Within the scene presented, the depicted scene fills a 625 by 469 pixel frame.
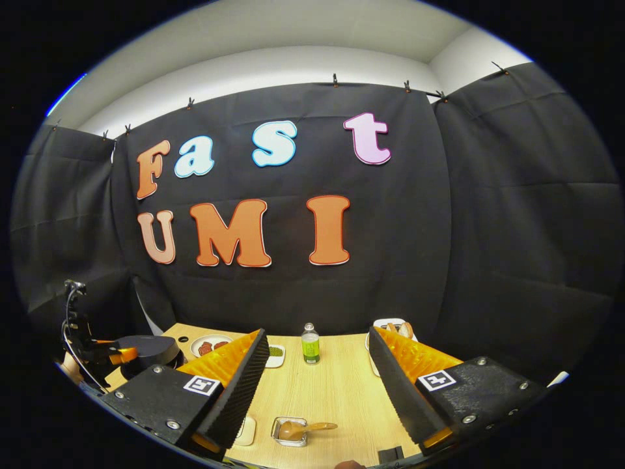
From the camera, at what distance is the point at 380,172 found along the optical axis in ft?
2.594

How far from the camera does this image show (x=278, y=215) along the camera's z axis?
2.713ft

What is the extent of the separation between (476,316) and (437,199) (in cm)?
59.5

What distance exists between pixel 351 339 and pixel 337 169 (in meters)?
0.809

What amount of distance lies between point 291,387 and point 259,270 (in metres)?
0.554

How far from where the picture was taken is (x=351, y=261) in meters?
0.833

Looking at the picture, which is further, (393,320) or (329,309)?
(329,309)

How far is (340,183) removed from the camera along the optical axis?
80.2cm

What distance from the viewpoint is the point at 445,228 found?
0.787 metres

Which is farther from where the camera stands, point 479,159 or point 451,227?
point 451,227

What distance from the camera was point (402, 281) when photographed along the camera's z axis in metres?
0.824

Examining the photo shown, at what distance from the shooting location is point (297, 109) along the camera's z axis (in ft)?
2.534

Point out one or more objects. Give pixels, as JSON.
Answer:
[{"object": "small clear holder", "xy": [288, 431]}, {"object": "cooker", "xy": [146, 348]}, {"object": "wooden spoon", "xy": [316, 426]}]

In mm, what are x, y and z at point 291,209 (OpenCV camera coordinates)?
(-84, -113, 822)

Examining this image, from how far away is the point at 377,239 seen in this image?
815 mm

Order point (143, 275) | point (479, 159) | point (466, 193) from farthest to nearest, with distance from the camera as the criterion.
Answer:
point (143, 275), point (466, 193), point (479, 159)

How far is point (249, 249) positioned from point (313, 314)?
1.409ft

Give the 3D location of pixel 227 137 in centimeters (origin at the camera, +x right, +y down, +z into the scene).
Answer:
(-38.4, -50.1, 79.6)
